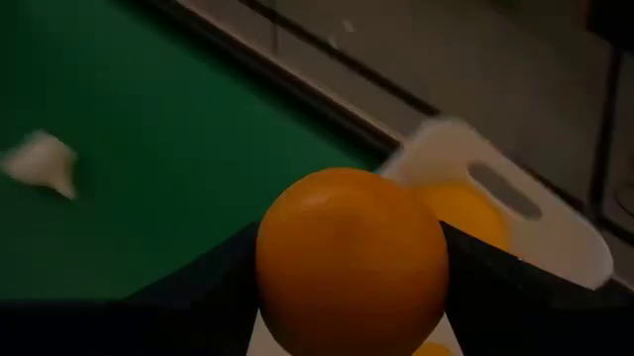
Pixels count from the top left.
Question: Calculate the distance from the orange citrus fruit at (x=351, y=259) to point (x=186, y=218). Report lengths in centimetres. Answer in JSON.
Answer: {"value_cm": 18.2}

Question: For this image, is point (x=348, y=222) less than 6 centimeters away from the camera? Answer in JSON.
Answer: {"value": false}

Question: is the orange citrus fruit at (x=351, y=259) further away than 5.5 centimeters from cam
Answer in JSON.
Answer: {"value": true}

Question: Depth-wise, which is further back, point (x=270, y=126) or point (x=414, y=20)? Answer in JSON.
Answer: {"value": "point (x=414, y=20)"}

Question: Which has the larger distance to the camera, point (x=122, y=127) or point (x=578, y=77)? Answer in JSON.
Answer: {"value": "point (x=578, y=77)"}

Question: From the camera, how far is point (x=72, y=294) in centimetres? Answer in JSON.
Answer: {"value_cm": 19.1}

